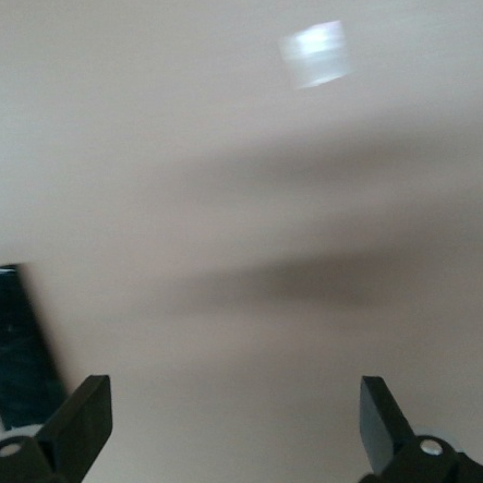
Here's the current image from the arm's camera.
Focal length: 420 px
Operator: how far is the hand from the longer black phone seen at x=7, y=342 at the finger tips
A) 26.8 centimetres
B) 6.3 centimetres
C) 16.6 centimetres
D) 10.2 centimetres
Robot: A
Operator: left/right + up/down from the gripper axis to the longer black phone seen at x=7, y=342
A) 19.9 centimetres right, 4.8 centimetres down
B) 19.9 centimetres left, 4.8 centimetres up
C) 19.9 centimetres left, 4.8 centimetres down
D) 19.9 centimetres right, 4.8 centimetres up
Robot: C
